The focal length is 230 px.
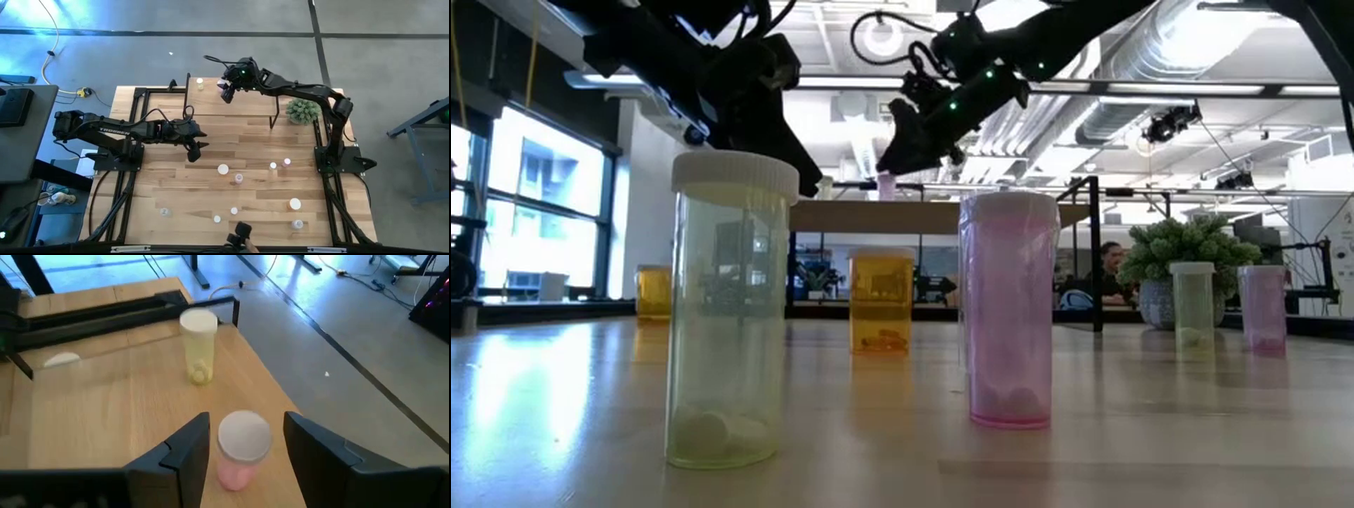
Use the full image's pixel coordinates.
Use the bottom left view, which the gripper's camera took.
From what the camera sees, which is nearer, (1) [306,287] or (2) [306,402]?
(2) [306,402]

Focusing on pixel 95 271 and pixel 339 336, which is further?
pixel 95 271

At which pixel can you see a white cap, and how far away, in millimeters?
[242, 448], 105 millimeters

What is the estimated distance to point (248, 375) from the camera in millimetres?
217

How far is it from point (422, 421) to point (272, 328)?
3.903 ft

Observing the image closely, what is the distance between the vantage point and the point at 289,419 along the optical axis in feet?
0.324

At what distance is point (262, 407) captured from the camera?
0.640 feet

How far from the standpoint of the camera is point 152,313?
478 millimetres

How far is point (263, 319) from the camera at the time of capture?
6.410ft

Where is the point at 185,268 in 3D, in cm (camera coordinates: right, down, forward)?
(-46.2, -118.9, 238.8)

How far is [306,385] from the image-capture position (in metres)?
1.526

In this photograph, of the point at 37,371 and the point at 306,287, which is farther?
the point at 306,287

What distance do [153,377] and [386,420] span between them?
1.594 metres

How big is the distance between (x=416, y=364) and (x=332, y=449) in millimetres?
2186

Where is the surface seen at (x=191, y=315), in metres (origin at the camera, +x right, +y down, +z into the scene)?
(-0.028, -0.048, 0.165)

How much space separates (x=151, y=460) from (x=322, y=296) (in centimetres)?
255.5

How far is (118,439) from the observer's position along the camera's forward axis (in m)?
0.167

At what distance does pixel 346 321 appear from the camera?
80.14 inches
